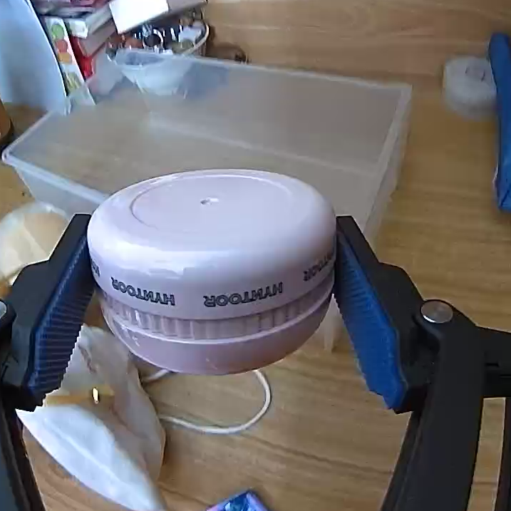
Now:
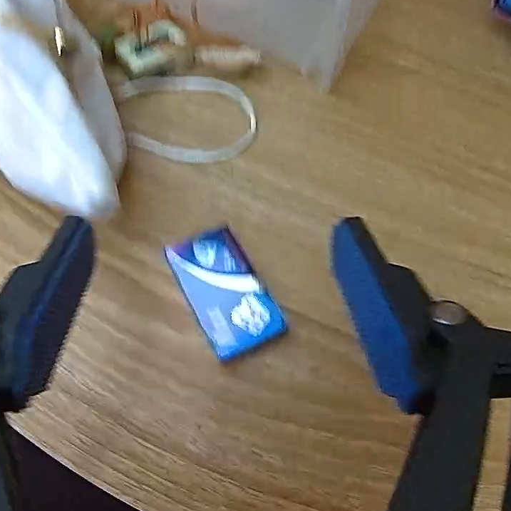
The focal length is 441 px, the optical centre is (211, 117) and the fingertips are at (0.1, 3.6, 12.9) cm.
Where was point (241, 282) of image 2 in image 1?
out of view
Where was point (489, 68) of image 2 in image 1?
[491, 269]
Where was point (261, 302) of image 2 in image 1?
out of view
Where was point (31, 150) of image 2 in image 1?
[95, 482]
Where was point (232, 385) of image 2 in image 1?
out of view
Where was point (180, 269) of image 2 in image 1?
out of view
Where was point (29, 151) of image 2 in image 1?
[94, 482]
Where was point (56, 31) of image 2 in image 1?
[91, 391]
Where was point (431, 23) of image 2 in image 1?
[434, 232]
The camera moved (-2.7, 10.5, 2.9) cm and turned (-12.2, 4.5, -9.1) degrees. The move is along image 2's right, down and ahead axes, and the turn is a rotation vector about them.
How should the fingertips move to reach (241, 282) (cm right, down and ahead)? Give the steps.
In image 1: out of view, so can't triangulate
Depth by eye ≈ 15.0 cm
Right of the camera ≈ 1.1 cm
Down from the camera ≈ 5.9 cm
From the fingertips = (right, down, depth) − fingertips = (1.1, 5.9, 15.0) − (0.1, 3.6, 12.9) = (1.0, 2.3, 2.1) cm
Between the fingers? no
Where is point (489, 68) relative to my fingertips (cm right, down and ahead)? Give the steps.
In image 1: (491, 269)
Lens distortion: too large to triangulate
Depth by eye ≈ 23.9 cm
Right of the camera ≈ 17.8 cm
Down from the camera ≈ -3.2 cm
From the fingertips = (right, down, depth) − fingertips = (17.8, -3.2, 23.9) − (0.1, 3.6, 12.9) = (17.7, -6.8, 11.0) cm
Between the fingers? no
